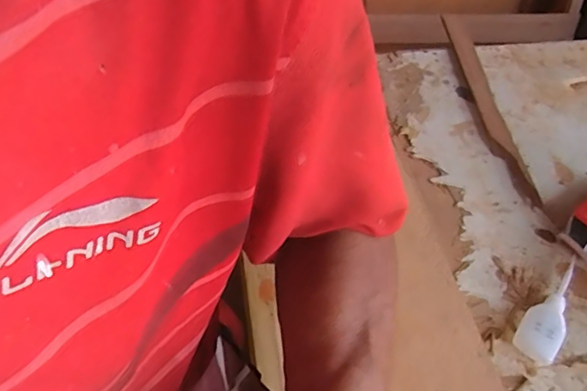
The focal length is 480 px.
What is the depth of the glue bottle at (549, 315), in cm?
44.1
